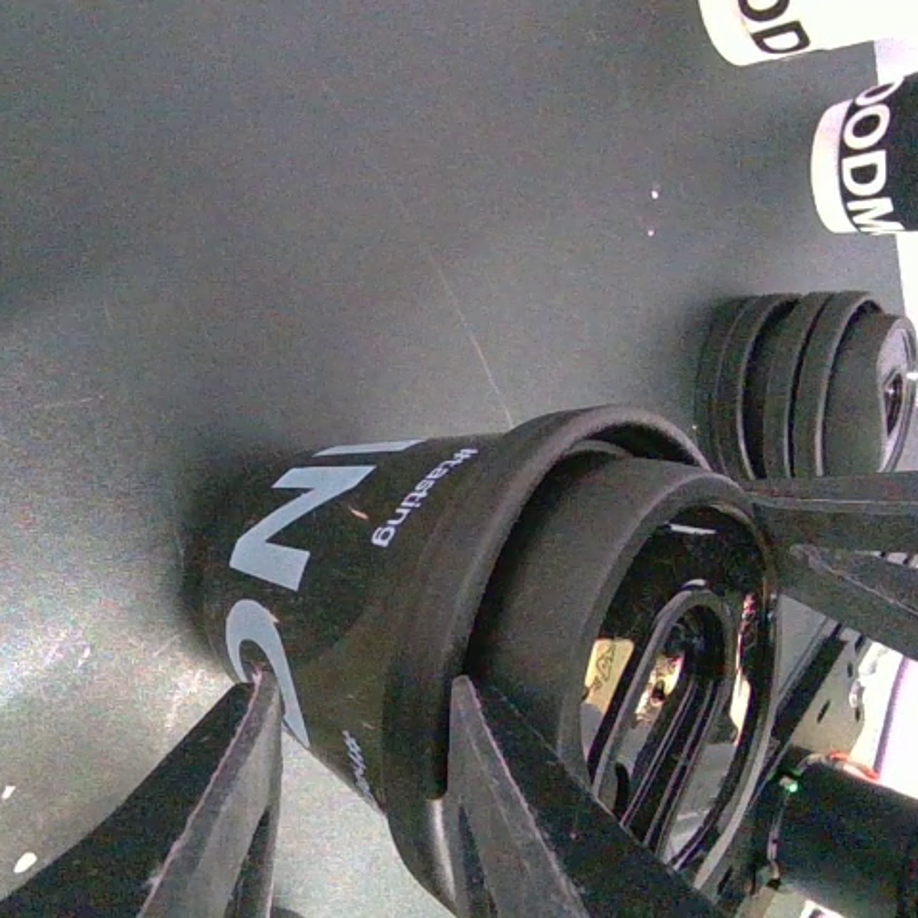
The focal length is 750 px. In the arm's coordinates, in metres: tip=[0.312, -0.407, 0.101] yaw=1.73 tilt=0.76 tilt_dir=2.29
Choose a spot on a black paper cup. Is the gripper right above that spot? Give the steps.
Black paper cup: at (341, 553)
Going straight down, the gripper lands at: (364, 723)
Offset right in the image ≈ 0.014 m (measured parallel to the ground, though from here the point appears left of the landing spot)
Offset up in the image ≈ 0.016 m
Image right, in the arm's axes = (cos(yaw), sin(yaw)) = (cos(1.73), sin(1.73)) = (-0.159, 0.987)
Image up, in the arm's axes = (-sin(yaw), cos(yaw)) = (-0.987, -0.159)
Move = offset right × image right + offset up × image up = 0.014 × (-0.159, 0.987) + 0.016 × (-0.987, -0.159) = (-0.018, 0.011) m
Goal = tip + move = (0.312, -0.407) + (-0.018, 0.011) = (0.294, -0.396) m
Distance to move = √((-0.018)² + 0.011²) = 0.021 m
Lined up (within 0.02 m)? 0.021 ≥ 0.02, so no
